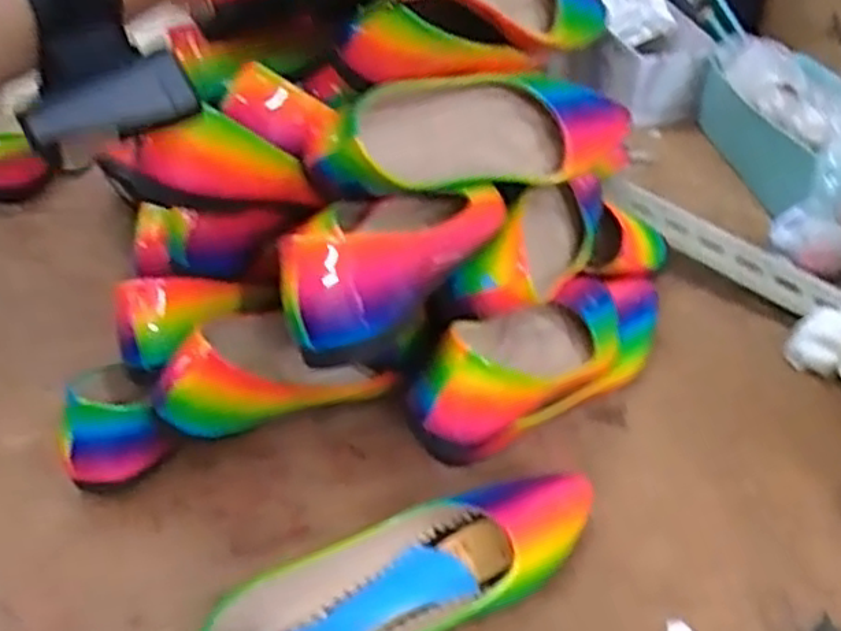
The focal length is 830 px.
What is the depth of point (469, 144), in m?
0.530
